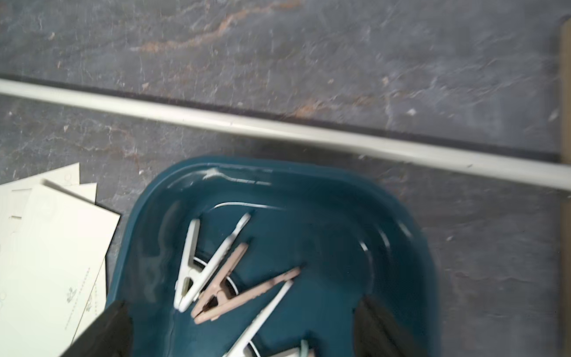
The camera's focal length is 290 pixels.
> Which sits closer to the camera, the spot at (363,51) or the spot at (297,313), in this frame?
The spot at (297,313).
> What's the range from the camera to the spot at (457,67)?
About 24.3 centimetres.
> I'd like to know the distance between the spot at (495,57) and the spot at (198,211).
About 24.8 centimetres.
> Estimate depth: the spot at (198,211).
About 22.2 centimetres.
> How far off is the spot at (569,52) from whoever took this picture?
About 23.1 centimetres.
